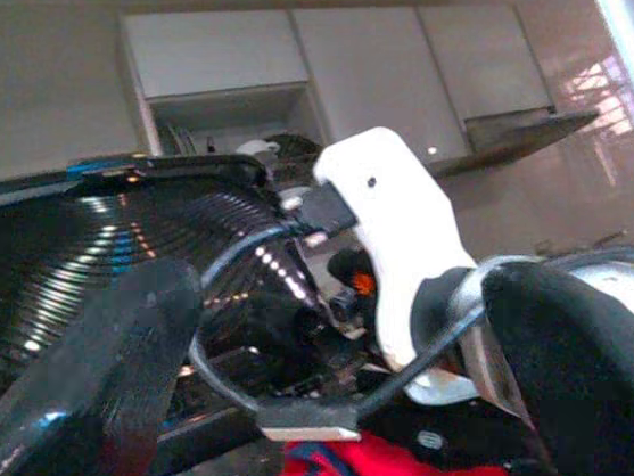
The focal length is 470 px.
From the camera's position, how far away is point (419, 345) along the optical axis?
0.17 m

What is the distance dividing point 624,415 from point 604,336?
1.1 centimetres

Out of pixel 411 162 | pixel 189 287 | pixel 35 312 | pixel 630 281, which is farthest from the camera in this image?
pixel 35 312

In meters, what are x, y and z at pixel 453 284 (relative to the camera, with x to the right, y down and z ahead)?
(0.051, 0.017, 0.174)

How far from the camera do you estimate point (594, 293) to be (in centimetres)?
7.6

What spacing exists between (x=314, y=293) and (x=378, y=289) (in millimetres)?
471

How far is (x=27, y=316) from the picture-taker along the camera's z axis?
0.51 meters

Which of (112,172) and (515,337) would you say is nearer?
(515,337)

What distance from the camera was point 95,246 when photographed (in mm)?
578

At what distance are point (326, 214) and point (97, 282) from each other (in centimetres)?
47.3

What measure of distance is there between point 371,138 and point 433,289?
63mm

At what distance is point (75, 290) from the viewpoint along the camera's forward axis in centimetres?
54.2

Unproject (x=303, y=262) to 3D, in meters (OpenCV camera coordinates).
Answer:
(-0.020, 0.035, 0.672)

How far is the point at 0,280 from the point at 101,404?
0.58m

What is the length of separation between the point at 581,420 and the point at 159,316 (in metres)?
0.07

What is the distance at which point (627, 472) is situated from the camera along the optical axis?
0.07 metres

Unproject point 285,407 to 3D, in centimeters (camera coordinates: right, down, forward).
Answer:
(-0.9, 4.8, 13.2)

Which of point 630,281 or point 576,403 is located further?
point 630,281

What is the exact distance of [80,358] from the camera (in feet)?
0.20

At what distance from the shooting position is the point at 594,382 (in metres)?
0.07

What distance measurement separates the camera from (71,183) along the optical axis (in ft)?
2.00

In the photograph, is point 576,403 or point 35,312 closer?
point 576,403

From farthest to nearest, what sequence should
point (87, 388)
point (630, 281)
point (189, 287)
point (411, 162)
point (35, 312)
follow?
point (35, 312), point (411, 162), point (630, 281), point (189, 287), point (87, 388)
